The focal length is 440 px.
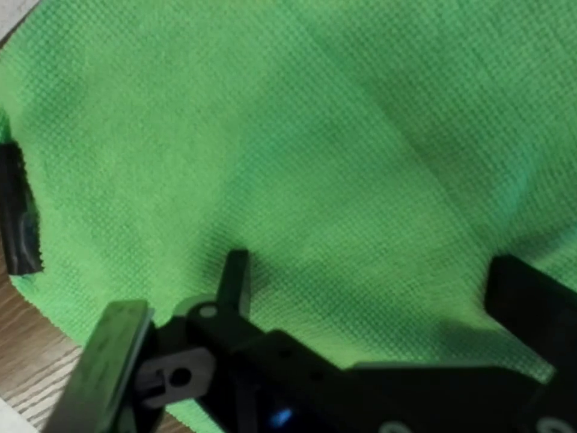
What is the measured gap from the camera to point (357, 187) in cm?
14.6

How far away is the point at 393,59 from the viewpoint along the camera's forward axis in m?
0.134

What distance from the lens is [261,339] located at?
0.095 metres

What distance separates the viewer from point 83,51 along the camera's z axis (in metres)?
0.145

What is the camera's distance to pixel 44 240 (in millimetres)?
169

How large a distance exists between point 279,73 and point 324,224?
51mm

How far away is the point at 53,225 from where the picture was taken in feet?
0.543

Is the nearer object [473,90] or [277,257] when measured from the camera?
[473,90]

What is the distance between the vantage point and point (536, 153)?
0.138 metres

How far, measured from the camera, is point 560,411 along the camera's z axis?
2.80 inches

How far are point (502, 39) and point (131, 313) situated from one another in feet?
0.426

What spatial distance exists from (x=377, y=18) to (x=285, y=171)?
5.4 centimetres

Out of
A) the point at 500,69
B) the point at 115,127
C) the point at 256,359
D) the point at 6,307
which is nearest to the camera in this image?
the point at 256,359

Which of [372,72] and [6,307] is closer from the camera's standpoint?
[372,72]

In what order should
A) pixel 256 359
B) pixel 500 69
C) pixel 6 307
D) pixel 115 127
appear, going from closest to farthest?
pixel 256 359 → pixel 500 69 → pixel 115 127 → pixel 6 307

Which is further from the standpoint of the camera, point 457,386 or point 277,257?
point 277,257

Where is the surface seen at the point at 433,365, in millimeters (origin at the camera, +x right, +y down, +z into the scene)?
(32, 33, 96)

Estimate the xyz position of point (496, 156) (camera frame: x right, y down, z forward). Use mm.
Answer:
(66, -19, 138)

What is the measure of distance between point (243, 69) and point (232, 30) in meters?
0.012

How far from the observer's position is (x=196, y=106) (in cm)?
14.6

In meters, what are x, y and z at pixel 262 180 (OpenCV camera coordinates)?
(-0.009, -0.012, 0.149)

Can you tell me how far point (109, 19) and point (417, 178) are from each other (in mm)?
111

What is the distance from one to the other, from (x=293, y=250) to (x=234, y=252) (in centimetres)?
2.0
